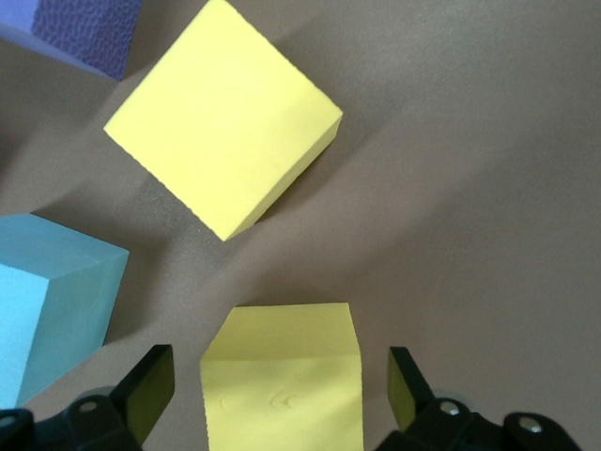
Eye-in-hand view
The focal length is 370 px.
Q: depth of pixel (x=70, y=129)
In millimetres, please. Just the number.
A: 190
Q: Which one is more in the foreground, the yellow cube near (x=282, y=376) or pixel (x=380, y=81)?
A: yellow cube near (x=282, y=376)
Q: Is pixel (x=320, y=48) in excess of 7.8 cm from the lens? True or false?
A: True
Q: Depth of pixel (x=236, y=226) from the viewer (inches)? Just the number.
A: 5.1
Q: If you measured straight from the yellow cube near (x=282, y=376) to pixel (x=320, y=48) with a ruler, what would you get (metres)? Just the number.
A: 0.152
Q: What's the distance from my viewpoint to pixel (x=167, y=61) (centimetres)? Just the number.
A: 12.5
